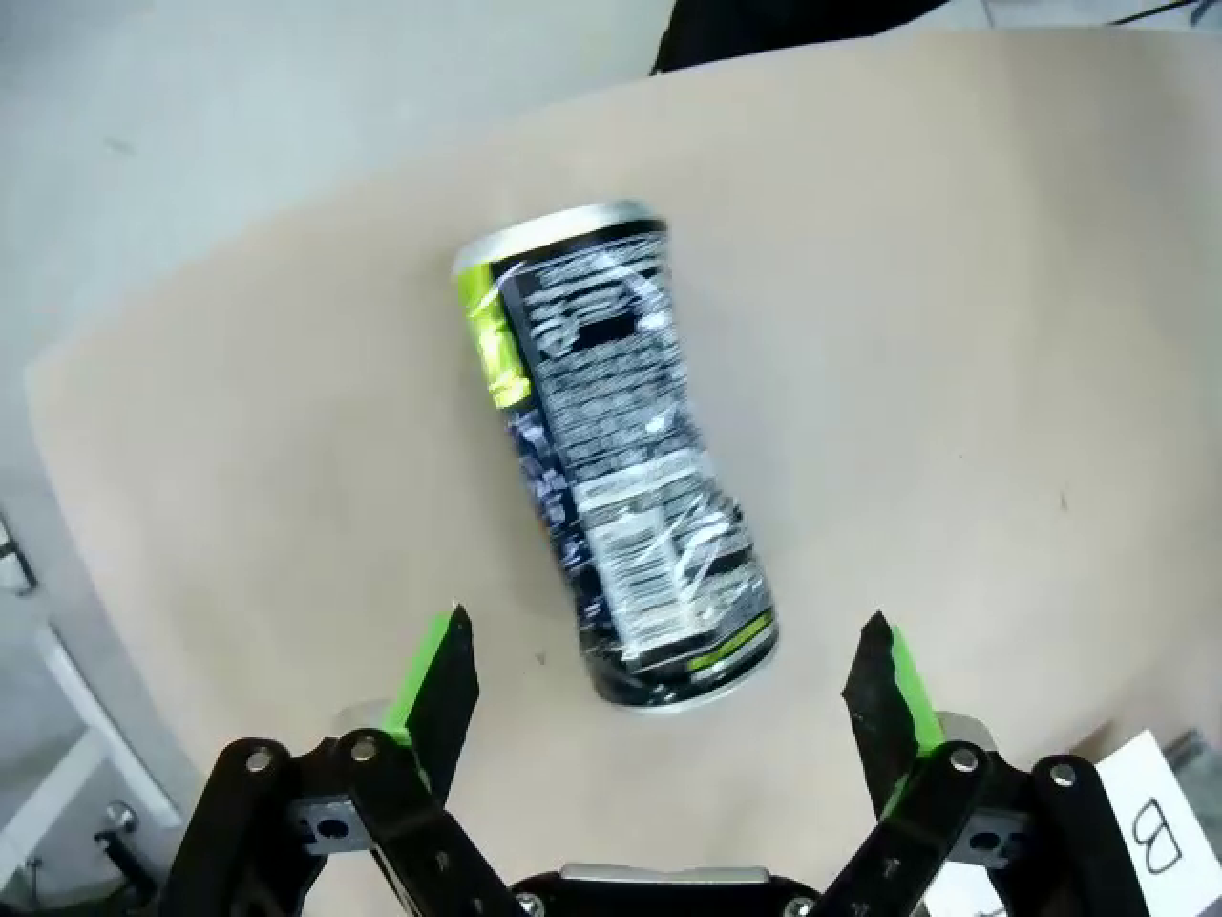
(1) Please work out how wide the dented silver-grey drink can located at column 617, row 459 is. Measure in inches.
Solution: About 1.5 inches across.
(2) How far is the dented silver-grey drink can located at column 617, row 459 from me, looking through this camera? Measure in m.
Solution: It's about 0.146 metres away.
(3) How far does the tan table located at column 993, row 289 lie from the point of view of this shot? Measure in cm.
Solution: Somewhere near 19.6 centimetres.
